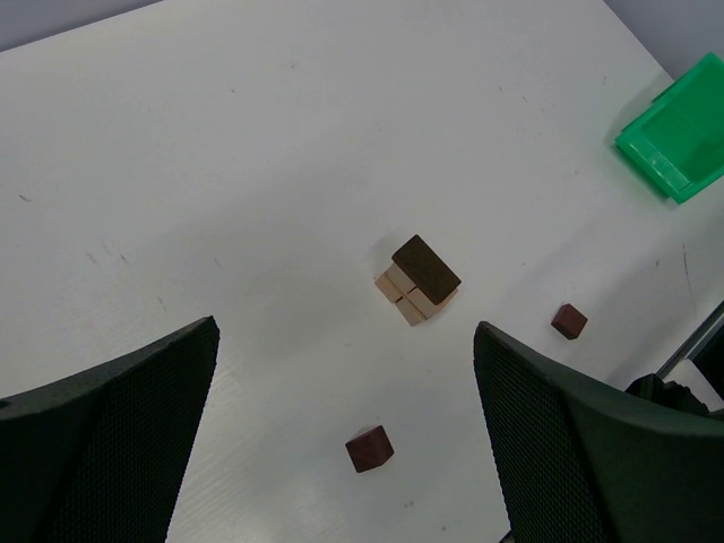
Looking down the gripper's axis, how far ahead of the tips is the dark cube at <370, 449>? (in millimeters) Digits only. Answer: 56
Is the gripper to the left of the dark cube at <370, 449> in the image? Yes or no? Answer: Yes
